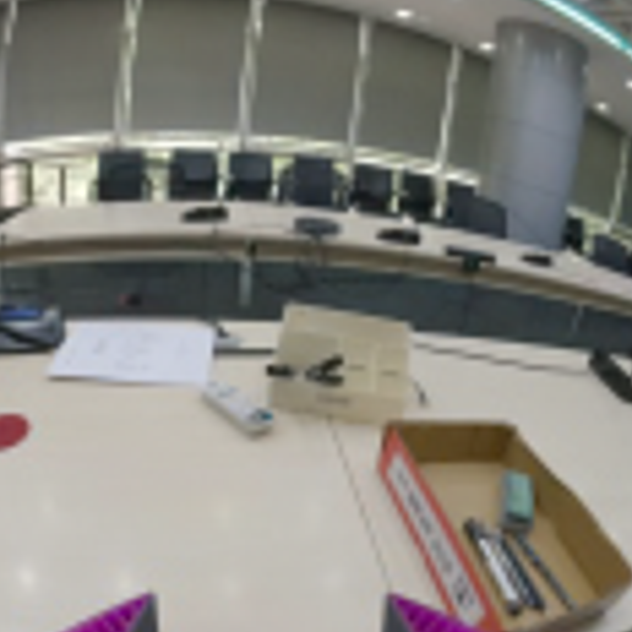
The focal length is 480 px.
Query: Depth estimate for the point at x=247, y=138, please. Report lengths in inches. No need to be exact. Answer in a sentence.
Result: That's 207 in.
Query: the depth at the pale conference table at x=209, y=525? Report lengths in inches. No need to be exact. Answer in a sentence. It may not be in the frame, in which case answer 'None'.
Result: The pale conference table at x=209, y=525 sits about 19 in away.
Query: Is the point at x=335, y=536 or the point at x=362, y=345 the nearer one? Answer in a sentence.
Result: The point at x=335, y=536 is closer.
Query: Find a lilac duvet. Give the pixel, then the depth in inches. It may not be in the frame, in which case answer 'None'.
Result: None
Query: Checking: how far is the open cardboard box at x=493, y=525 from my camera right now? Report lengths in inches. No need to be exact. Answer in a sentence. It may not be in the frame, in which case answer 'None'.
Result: It's 22 in away.
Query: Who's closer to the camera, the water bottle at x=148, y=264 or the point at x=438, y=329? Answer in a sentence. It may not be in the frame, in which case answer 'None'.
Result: None
